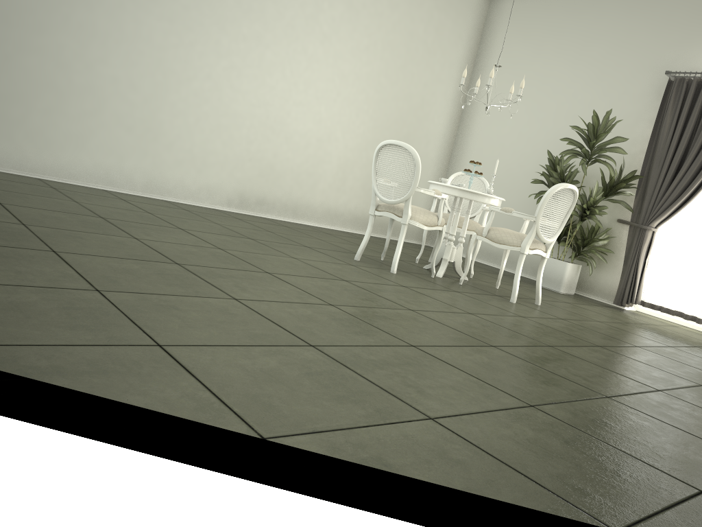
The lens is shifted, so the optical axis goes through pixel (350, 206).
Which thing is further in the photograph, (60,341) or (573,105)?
(573,105)

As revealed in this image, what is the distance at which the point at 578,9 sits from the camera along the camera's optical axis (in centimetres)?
779

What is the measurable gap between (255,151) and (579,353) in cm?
434

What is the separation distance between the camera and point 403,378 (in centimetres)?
218

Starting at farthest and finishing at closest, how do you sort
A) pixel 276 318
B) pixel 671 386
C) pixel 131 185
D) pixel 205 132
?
pixel 205 132 → pixel 131 185 → pixel 671 386 → pixel 276 318

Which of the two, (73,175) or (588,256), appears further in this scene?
(588,256)

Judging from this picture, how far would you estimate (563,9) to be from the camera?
796 centimetres

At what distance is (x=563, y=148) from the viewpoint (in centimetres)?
765

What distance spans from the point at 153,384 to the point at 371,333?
4.26ft

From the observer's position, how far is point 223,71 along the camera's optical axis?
6.38 metres

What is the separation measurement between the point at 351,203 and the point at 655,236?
3.56 m

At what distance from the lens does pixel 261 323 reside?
2441 millimetres

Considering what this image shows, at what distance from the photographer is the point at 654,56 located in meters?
6.99

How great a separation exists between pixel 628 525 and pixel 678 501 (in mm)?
333

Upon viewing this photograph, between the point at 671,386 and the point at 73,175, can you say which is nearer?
the point at 671,386

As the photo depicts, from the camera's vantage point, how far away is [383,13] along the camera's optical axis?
763 cm

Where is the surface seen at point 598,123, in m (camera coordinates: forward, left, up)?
(6.44, -2.64, 0.88)

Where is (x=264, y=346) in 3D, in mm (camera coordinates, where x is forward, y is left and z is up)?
(2145, 307, -498)

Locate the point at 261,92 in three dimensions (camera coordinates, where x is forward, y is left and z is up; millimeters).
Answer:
(6722, 994, 1257)

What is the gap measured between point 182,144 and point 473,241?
312cm

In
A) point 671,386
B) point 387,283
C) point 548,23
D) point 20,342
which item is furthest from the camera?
point 548,23

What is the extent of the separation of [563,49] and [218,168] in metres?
4.70

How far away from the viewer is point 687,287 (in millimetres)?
6325
